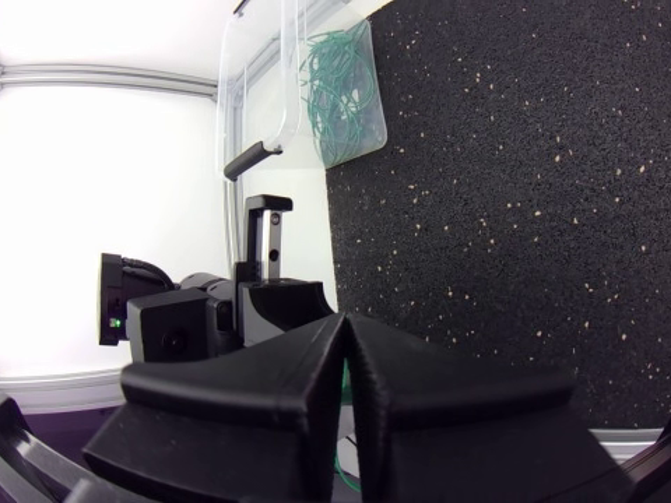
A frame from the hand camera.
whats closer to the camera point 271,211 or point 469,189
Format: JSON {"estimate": "point 271,211"}
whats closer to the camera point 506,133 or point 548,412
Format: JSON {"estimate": "point 548,412"}
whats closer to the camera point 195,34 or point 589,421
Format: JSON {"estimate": "point 589,421"}
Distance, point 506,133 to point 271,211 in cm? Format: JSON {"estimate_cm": 26.0}
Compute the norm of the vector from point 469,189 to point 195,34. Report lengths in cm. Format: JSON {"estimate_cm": 64.5}
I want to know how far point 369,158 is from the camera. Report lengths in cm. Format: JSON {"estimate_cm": 43.2}
